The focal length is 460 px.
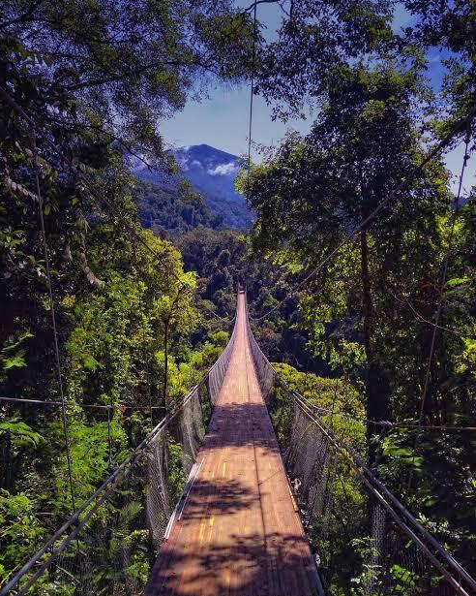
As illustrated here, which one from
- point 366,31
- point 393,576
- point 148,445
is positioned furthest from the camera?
point 366,31

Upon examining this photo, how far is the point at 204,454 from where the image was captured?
22.6ft

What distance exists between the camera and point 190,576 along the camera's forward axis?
356cm

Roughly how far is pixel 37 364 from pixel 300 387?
10.5 m

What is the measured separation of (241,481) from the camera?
5.76 meters

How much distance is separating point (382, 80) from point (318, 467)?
7063 millimetres

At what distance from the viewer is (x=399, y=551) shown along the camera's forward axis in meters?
3.01

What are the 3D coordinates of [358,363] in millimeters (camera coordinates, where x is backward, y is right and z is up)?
(-9253, 2436, -1331)

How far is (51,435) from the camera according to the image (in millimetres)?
4849

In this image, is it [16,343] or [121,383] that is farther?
[121,383]

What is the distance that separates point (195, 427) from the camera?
7324mm

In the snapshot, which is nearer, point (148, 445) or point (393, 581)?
point (393, 581)

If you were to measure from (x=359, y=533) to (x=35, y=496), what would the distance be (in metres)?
3.39

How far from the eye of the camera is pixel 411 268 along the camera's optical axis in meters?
8.23

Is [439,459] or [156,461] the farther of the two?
[156,461]

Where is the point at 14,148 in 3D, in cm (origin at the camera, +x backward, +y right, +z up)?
(-346, -169, 113)

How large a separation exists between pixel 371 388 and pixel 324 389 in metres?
7.06

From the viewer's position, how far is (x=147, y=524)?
4077 mm

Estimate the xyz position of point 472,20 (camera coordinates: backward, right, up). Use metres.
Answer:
(-5.35, 2.74, 3.23)

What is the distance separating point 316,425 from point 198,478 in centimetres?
201

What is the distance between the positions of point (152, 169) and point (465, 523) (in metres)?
6.05

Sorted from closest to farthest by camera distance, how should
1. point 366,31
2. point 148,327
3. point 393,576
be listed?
1. point 393,576
2. point 366,31
3. point 148,327

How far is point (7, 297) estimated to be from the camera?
14.5ft
